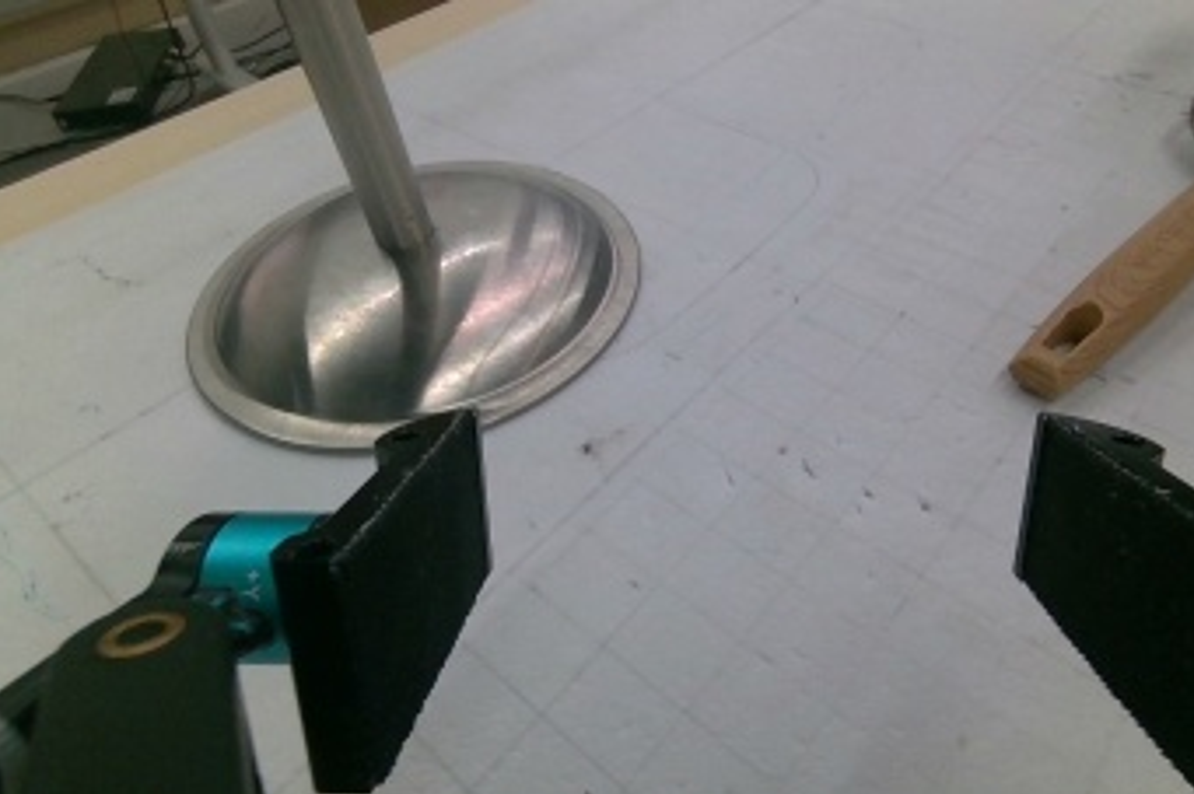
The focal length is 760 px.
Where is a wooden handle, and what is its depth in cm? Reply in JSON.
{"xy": [1139, 278], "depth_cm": 22.2}
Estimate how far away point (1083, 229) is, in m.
0.268
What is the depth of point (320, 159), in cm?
31.9
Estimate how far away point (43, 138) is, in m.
1.632
